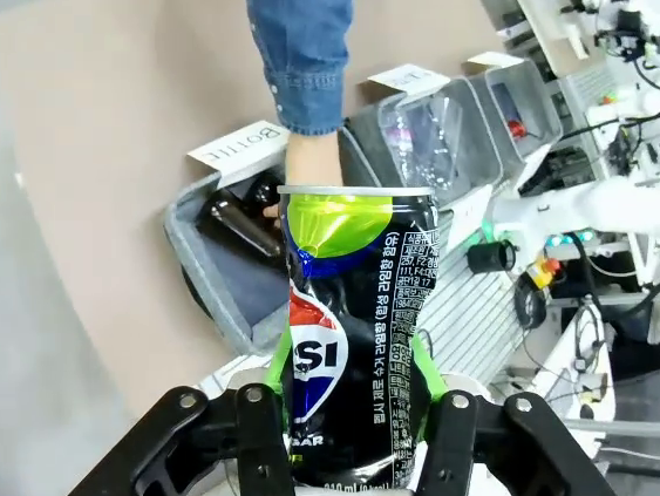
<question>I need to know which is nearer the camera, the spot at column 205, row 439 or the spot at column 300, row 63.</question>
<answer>It's the spot at column 205, row 439.</answer>
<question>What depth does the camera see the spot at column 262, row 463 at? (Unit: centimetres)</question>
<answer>The spot at column 262, row 463 sits about 8.8 cm away.</answer>
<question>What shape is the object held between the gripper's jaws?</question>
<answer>It is roughly a cylinder, with its sides crumpled in.</answer>
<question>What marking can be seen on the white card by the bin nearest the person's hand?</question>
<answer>The card has the word "Bottle" handwritten on it in dark letters.</answer>
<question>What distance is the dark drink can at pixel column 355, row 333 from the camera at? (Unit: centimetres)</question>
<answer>12.4 cm, roughly.</answer>
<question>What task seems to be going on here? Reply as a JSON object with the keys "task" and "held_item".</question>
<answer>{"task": "sorting recyclables into labelled bins", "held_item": "crumpled drink can"}</answer>
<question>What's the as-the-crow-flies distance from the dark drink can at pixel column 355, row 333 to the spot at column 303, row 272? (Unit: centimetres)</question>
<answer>Approximately 2.4 cm.</answer>
